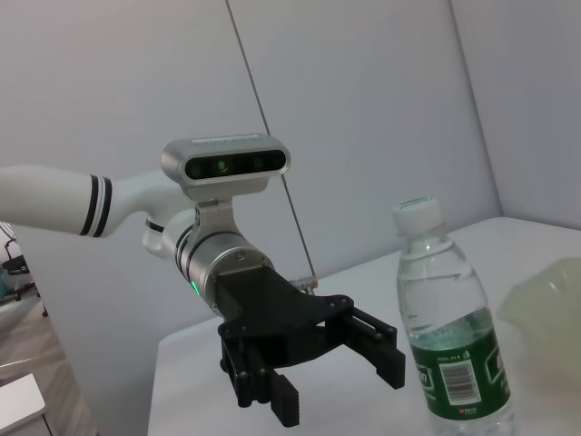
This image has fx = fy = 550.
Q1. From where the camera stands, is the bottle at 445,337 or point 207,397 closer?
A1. bottle at 445,337

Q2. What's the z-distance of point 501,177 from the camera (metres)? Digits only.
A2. 0.908

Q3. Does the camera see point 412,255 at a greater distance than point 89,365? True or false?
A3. false

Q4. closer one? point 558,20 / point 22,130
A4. point 558,20

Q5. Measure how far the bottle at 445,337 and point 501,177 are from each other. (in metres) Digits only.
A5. 0.612

